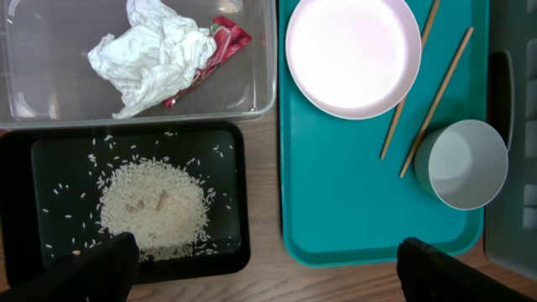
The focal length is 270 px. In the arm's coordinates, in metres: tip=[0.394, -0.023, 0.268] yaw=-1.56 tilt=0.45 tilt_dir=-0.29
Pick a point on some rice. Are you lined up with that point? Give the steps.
Rice: at (164, 219)
Going straight down, the gripper lands at: (239, 171)
Gap right in the image ≈ -0.097 m
Gap up in the image ≈ -0.063 m
Image right, in the arm's axes = (cos(yaw), sin(yaw)) = (cos(-1.56), sin(-1.56)) = (0.011, -1.000)
Image up, in the arm's axes = (-sin(yaw), cos(yaw)) = (1.000, 0.011)
Move = gap right · image right + gap up · image up = -0.097 · (0.011, -1.000) + (-0.063) · (1.000, 0.011) = (-0.064, 0.096) m
New position = tip + move = (0.394, -0.023) + (-0.064, 0.096) = (0.330, 0.073) m
Distance to move = √((-0.064)² + 0.096²) = 0.115 m
Lined up (within 0.02 m)? 0.115 ≥ 0.02, so no
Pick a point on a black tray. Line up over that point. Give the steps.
Black tray: at (44, 154)
Going straight down, the gripper lands at: (239, 171)
Gap right in the image ≈ -0.239 m
Gap up in the image ≈ 0.021 m
Image right, in the arm's axes = (cos(yaw), sin(yaw)) = (cos(-1.56), sin(-1.56)) = (0.011, -1.000)
Image up, in the arm's axes = (-sin(yaw), cos(yaw)) = (1.000, 0.011)
Move = gap right · image right + gap up · image up = -0.239 · (0.011, -1.000) + 0.021 · (1.000, 0.011) = (0.018, 0.239) m
New position = tip + move = (0.394, -0.023) + (0.018, 0.239) = (0.412, 0.216) m
Distance to move = √(0.018² + 0.239²) = 0.240 m
Lined up to begin with (within 0.02 m)? 0.240 ≥ 0.02, so no
